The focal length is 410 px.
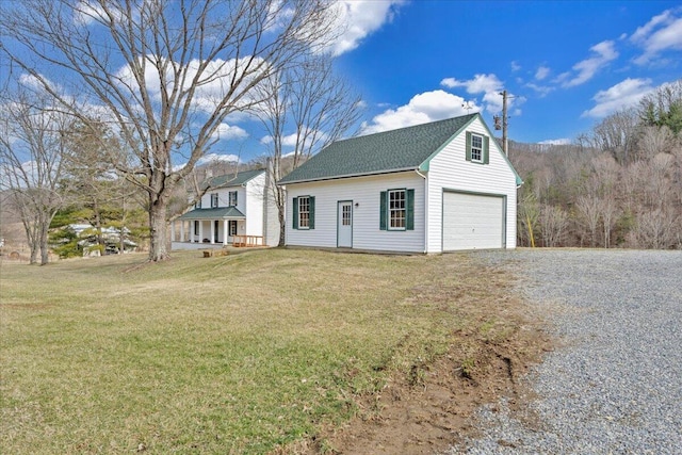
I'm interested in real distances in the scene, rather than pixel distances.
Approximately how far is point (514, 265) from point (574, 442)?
8.36 metres

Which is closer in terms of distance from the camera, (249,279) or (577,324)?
(577,324)

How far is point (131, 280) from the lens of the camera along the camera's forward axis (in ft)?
40.4

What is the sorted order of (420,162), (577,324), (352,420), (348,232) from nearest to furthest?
(352,420) → (577,324) → (420,162) → (348,232)

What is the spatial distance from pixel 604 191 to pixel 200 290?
33.2 m

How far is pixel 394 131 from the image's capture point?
17.8 meters

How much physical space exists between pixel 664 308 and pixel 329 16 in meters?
14.1

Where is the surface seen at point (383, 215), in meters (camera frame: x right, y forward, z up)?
(1.49, 14.55, 0.42)

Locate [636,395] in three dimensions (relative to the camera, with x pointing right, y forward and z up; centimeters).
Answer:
(237, 328, -135)

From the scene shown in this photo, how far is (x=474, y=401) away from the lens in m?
3.39

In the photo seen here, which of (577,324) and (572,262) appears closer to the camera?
(577,324)

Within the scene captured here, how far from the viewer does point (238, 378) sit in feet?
13.2

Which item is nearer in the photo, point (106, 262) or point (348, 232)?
point (348, 232)

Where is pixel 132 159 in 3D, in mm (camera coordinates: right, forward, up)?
(-8600, 16922, 2815)

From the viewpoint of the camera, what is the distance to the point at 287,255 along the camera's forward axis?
14047mm

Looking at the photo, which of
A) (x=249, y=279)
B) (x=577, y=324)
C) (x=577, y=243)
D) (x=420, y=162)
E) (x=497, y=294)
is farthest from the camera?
(x=577, y=243)

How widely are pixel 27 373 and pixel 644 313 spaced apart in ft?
25.0

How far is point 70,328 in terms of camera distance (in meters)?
5.91

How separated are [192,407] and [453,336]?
3.09 metres

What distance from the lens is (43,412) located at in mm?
3426

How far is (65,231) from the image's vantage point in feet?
95.6

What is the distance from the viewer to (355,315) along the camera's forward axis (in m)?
6.25

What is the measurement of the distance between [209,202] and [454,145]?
79.1ft
